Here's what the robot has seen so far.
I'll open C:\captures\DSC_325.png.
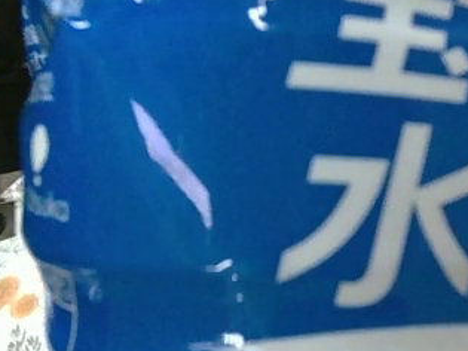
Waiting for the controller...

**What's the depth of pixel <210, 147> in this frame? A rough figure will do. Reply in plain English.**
Looks like 0.05 m.

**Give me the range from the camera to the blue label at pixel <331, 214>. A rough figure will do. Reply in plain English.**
Somewhere near 0.05 m.

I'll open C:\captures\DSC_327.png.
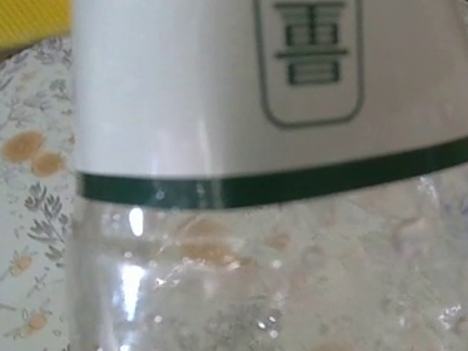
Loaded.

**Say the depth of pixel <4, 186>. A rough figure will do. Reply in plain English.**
That's 0.53 m.

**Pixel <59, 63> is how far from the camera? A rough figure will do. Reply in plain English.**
Somewhere near 0.65 m.

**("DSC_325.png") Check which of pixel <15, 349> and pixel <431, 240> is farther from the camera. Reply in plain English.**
Pixel <15, 349>, it's more distant.

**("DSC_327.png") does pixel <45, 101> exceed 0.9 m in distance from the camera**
No.

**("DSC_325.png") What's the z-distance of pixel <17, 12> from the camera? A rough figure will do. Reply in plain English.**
Pixel <17, 12> sits about 0.12 m away.

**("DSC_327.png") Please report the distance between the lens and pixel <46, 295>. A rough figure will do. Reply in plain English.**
It's 0.45 m away.

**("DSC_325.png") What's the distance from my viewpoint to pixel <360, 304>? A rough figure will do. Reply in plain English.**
The depth is 0.05 m.

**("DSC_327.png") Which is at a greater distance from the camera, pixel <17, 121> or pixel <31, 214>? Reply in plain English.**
It's pixel <17, 121>.

